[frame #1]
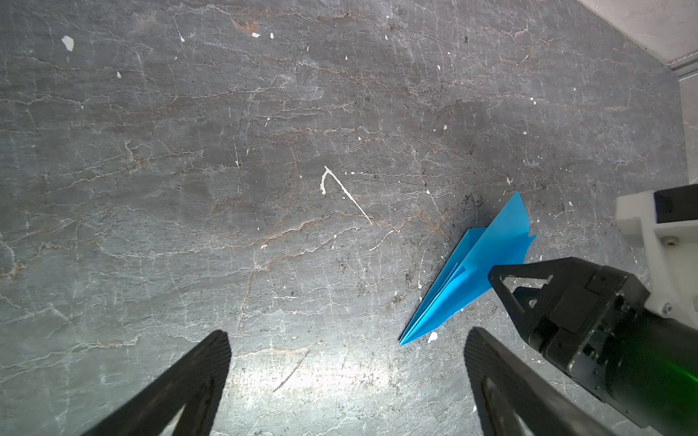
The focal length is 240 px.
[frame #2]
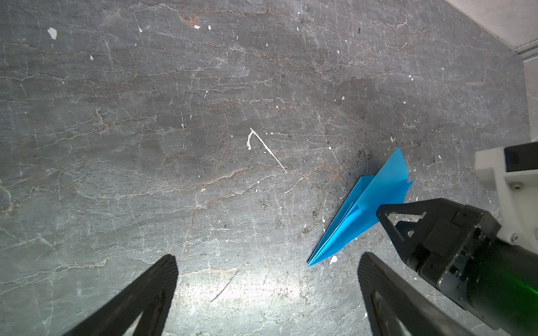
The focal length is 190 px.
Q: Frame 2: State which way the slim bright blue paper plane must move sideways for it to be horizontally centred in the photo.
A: left
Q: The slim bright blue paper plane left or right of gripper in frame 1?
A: right
